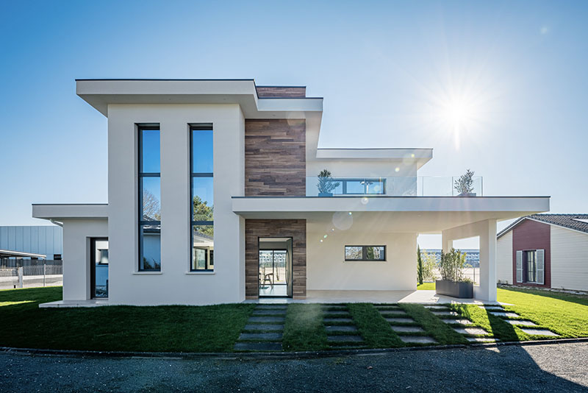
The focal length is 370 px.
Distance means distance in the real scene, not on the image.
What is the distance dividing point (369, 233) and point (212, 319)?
28.3 ft

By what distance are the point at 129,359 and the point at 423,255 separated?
18381mm

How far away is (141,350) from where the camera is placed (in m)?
7.53

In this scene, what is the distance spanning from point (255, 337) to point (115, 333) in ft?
10.5

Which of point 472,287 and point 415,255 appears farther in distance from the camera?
point 415,255

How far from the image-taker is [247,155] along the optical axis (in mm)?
12625

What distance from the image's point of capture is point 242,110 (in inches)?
470

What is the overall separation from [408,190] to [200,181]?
6401mm

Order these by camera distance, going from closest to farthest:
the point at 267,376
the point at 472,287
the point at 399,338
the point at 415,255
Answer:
the point at 267,376
the point at 399,338
the point at 472,287
the point at 415,255

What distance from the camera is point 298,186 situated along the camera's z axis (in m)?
12.6

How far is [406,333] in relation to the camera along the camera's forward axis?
8500 mm

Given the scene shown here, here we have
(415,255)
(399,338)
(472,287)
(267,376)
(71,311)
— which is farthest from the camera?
(415,255)

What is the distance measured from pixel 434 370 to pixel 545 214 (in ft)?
62.1

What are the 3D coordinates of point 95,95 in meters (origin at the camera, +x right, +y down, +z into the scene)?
(-5.69, -2.90, 10.67)

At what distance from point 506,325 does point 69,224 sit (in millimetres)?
12906

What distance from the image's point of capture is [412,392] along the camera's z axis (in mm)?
5449

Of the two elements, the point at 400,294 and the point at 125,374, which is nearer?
the point at 125,374

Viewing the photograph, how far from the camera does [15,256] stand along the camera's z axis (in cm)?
2888

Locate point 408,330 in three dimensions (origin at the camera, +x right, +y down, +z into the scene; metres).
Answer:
(2.72, 3.17, 8.84)

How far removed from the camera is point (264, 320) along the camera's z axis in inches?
373

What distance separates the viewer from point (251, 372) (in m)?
6.35

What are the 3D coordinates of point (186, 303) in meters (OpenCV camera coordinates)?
(-3.12, 3.10, 10.77)

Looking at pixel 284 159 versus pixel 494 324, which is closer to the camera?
pixel 494 324
